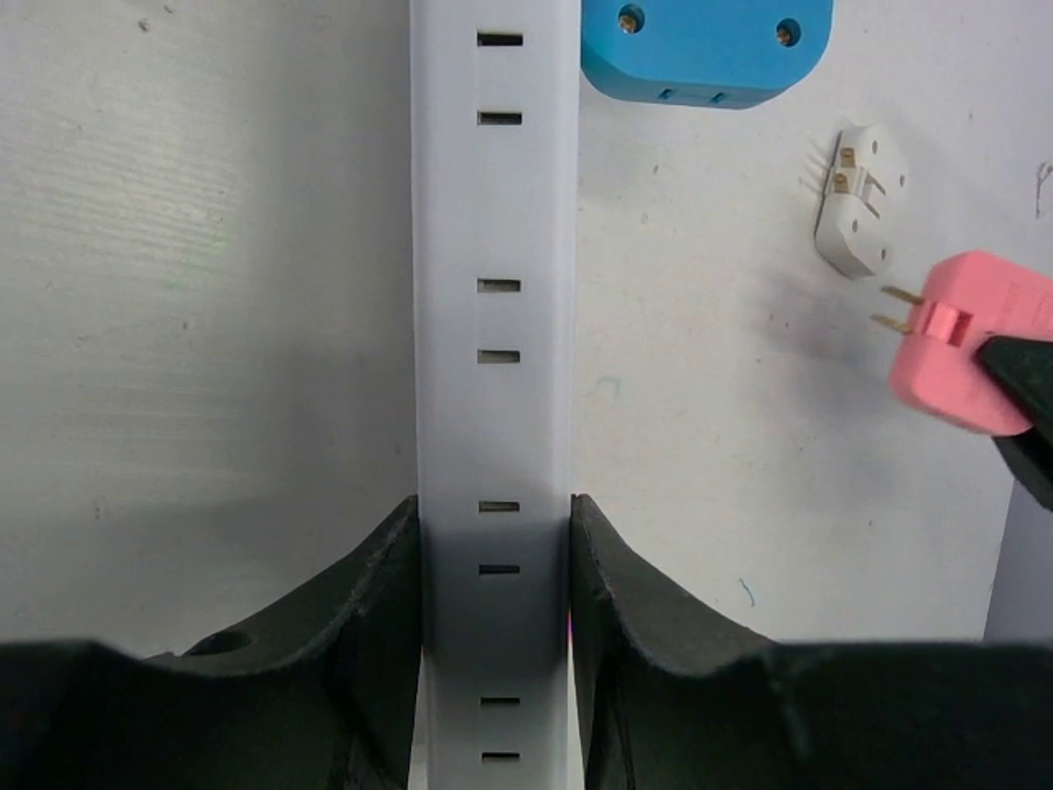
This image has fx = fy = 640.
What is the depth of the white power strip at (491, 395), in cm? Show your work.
Real size ~ 2.8 cm
Edge pixels: (417, 395), (568, 395)
Size in the image = 568 - 417 = 151 px
Distance from the camera = focal length * real size / size in the image = 640 * 2.8 / 151 = 11.9 cm
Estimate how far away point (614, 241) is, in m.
0.227
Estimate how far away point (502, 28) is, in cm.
10.8
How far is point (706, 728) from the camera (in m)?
0.047
